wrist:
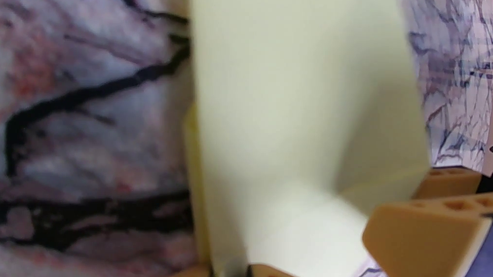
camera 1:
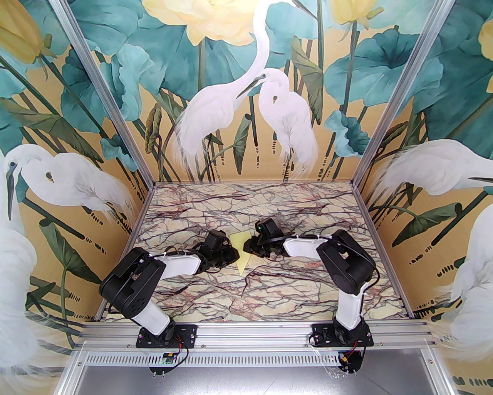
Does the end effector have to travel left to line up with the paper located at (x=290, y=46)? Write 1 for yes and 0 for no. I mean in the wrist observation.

0

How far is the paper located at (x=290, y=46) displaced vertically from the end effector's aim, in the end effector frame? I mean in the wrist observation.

2.2 inches up relative to the gripper axis.

